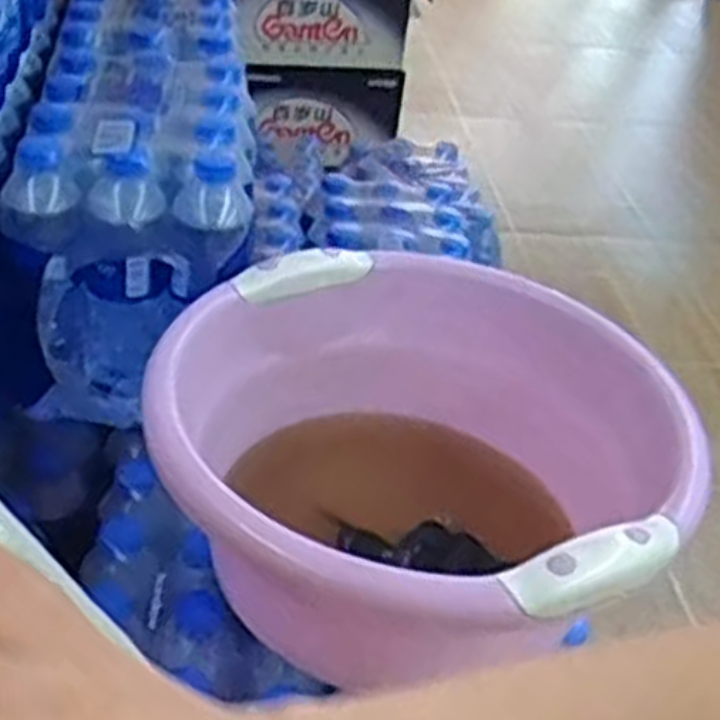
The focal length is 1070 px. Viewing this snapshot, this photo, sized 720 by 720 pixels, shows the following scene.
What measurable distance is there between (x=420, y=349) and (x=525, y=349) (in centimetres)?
7.9

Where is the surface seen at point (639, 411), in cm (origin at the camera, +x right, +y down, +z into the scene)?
(18.8, 3.4, 75.3)

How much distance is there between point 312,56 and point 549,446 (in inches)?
44.79

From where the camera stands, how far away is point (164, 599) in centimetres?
73.9

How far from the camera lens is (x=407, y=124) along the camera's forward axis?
8.749ft

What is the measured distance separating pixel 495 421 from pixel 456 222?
0.45m

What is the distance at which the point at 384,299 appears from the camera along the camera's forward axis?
2.707 ft

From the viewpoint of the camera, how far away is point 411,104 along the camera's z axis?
2678mm

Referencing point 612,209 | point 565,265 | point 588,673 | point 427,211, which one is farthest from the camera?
point 612,209

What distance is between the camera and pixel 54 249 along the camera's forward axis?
2.513ft

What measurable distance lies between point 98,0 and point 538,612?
743 millimetres

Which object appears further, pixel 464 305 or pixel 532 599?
pixel 464 305

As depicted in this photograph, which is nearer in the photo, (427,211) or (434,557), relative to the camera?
(434,557)

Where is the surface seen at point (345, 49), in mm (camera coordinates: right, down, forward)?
(-25, -519, 1773)

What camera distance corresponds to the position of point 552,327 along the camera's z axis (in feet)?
2.66

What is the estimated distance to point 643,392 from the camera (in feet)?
2.47

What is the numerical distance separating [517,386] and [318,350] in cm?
15.4

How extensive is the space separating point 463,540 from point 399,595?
0.671ft

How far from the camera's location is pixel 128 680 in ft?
0.98

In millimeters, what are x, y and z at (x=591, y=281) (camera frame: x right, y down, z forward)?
(449, -157, 2153)

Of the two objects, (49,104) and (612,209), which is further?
(612,209)

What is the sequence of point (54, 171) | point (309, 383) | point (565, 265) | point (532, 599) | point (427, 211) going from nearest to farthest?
point (532, 599) < point (54, 171) < point (309, 383) < point (427, 211) < point (565, 265)

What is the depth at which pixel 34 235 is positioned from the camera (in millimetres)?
762
